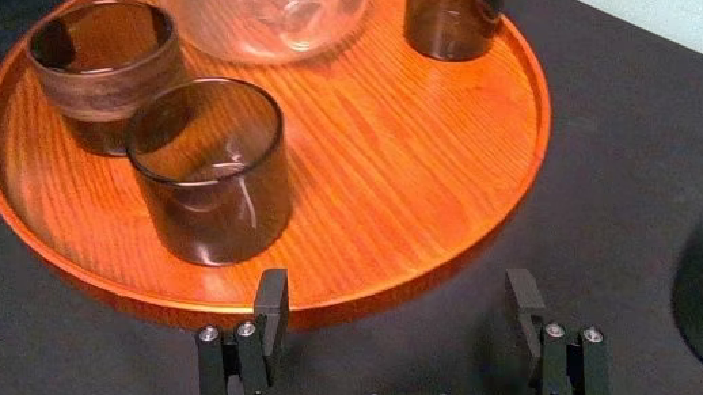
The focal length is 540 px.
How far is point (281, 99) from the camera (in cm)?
33.1
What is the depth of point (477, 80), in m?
0.352
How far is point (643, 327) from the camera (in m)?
0.235
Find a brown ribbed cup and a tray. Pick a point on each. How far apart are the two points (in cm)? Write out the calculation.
Brown ribbed cup: at (105, 56), depth ≈ 31.0 cm
Tray: at (415, 151), depth ≈ 30.3 cm
Gap across the image ≈ 18.9 cm
Depth gap = 31.0 - 30.3 = 0.7 cm
Straight-line distance = √(gap across the image² + depth gap²) = √(18.9² + 0.7²) = 18.9 cm
